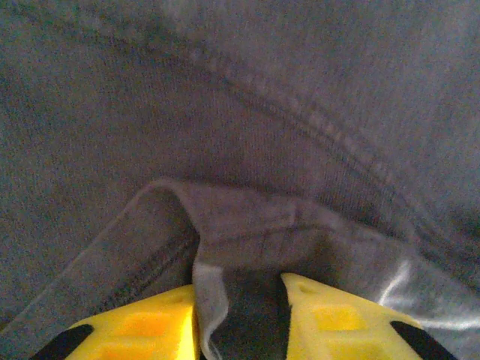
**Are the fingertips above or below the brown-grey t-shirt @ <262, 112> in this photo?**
Below

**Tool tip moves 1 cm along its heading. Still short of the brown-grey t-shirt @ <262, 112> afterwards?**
Yes

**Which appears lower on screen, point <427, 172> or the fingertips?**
The fingertips

